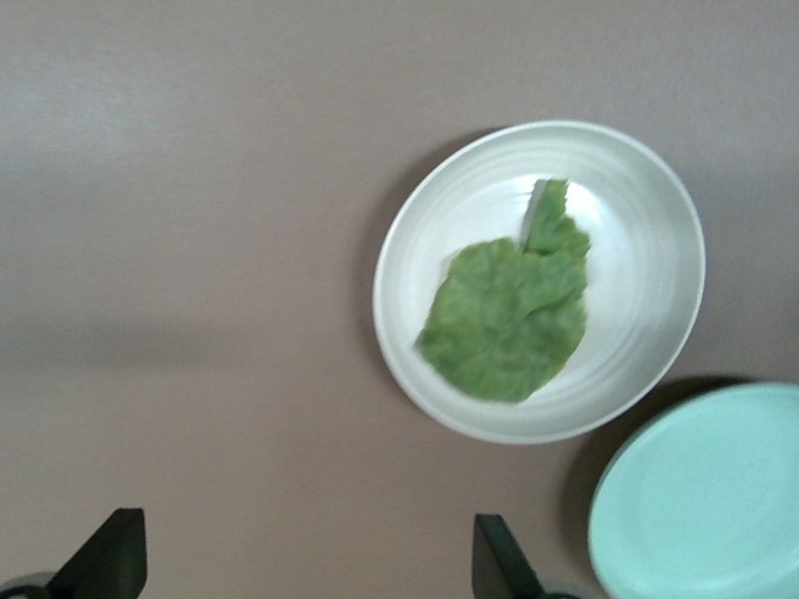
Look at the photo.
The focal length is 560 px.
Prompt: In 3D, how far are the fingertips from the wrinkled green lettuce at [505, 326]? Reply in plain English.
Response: Close to 0.223 m.

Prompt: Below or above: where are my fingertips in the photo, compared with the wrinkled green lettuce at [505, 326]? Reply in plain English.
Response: The fingertips appear below the wrinkled green lettuce at [505, 326] in the photo.

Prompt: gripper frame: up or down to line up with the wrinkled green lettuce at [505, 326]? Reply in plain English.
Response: Shift up.

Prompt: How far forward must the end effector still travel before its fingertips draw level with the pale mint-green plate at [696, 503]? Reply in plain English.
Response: I'd say 0.226 m.

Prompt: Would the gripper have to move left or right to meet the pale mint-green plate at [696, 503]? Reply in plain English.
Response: It's right for the pale mint-green plate at [696, 503].

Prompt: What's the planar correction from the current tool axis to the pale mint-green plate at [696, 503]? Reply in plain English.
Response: Shift 0.262 m right and 0.083 m down.

